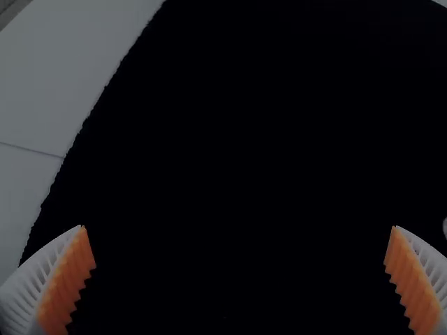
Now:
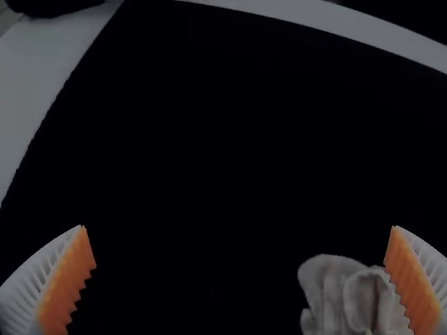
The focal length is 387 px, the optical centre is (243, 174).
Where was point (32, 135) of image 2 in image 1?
[123, 52]
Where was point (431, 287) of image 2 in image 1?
on the gripper
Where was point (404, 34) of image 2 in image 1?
out of view
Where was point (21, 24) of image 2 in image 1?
out of view
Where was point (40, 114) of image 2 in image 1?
[133, 33]
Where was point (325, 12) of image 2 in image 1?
out of view
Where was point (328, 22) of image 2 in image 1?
out of view
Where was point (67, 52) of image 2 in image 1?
out of view
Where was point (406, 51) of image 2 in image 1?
out of view
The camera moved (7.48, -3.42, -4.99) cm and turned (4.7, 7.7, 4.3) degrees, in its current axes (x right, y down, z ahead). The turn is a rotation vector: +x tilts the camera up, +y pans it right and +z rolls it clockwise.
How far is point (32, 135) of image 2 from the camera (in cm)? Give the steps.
Same point in image 1: (123, 52)
Lens distortion: too large to triangulate
Depth ≈ 37.8 cm
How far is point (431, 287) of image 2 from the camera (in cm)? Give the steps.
Same point in image 1: it moves with the camera, so can't triangulate
Depth ≈ 8.1 cm
